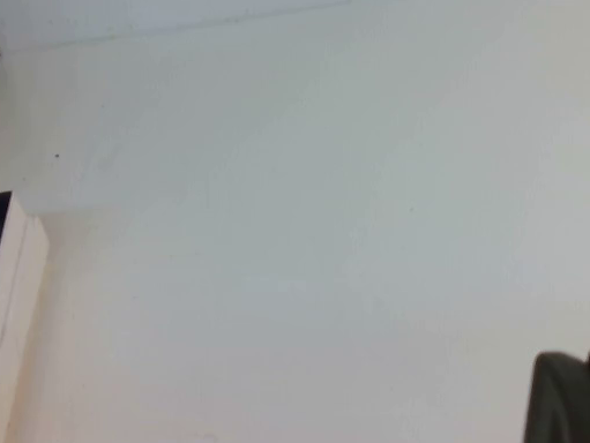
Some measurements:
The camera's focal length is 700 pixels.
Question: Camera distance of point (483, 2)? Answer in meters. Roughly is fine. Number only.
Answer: 0.54

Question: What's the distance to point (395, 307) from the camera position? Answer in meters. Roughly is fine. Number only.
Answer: 0.33

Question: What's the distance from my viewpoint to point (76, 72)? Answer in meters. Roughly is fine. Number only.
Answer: 0.54

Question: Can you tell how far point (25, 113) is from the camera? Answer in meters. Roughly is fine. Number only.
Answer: 0.51

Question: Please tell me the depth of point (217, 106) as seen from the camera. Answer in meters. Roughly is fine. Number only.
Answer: 0.48

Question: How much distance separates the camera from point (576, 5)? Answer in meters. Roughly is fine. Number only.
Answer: 0.52

